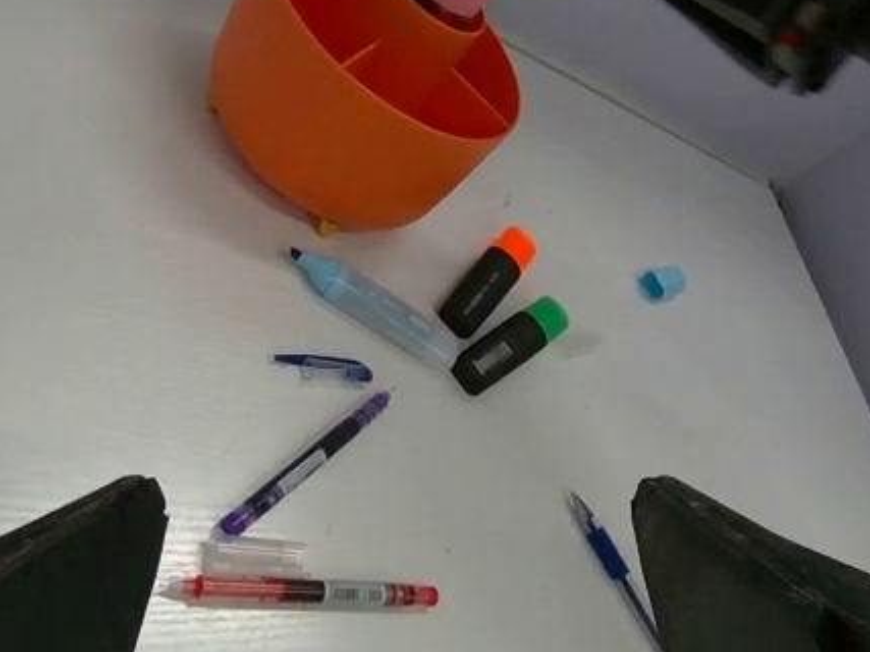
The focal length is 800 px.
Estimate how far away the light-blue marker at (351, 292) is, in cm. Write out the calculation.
Physical size ≈ 10.1 cm
Endpoints: (292, 255), (454, 357)
Size in pixels = √((454 - 292)² + (357 - 255)²) = 191 px
Distance from the camera = focal length × physical size / size in pixels = 800 × 10.1 / 191 = 42.3 cm
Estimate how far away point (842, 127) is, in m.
0.874
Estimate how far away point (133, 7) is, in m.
0.419
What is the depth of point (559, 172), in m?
0.617
